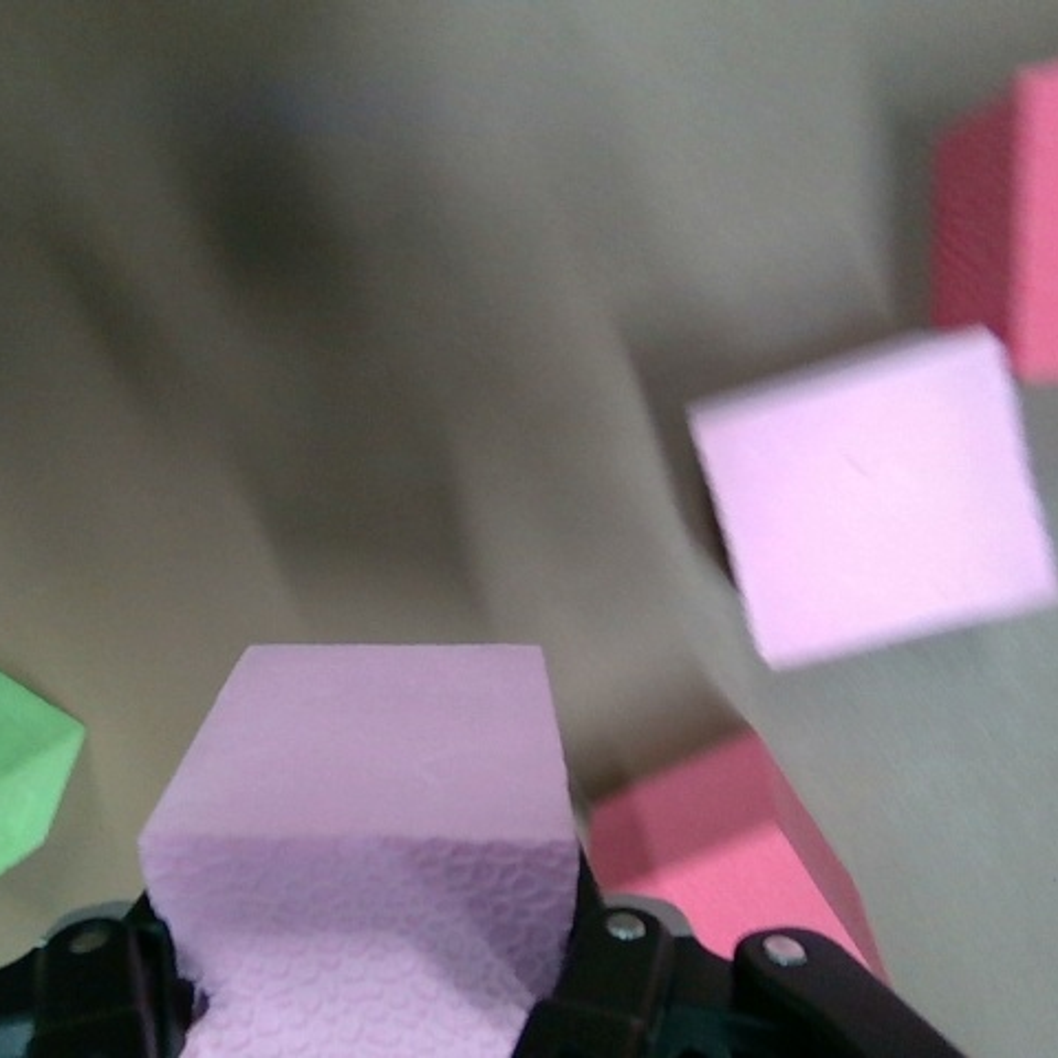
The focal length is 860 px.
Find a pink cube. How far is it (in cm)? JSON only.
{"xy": [1037, 247], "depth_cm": 16.9}
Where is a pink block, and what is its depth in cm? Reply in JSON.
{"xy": [360, 847], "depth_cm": 11.0}
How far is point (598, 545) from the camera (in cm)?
26.1
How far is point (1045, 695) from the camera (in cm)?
23.8
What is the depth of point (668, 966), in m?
0.107
